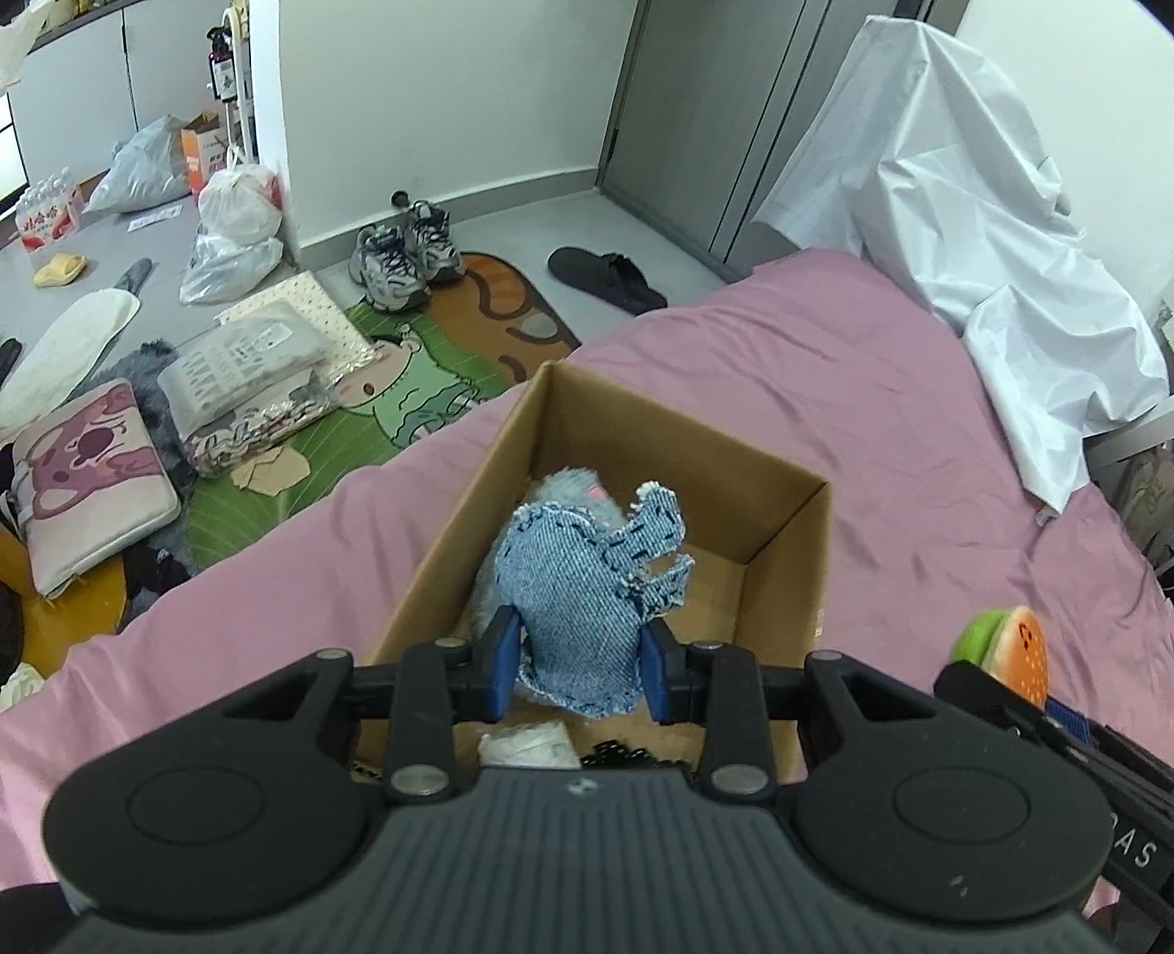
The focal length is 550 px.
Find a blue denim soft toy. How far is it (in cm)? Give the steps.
Location: (580, 584)
Edge pixels: (584, 512), (621, 713)
Span in the image = sqrt((621 - 584)^2 + (713 - 512)^2) = 204 px
Actual span: about 5.6 cm
Distance from the camera = focal length * actual span / span in the image = 550 * 5.6 / 204 = 15.1 cm
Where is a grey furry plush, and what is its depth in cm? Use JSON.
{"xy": [577, 485], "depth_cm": 24.4}
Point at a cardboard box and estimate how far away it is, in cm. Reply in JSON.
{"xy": [756, 511], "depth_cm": 28.1}
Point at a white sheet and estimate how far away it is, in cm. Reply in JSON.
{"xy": [923, 170], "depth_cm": 50.9}
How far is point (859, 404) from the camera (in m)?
0.428
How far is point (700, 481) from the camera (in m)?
0.280
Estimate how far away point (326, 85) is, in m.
0.777
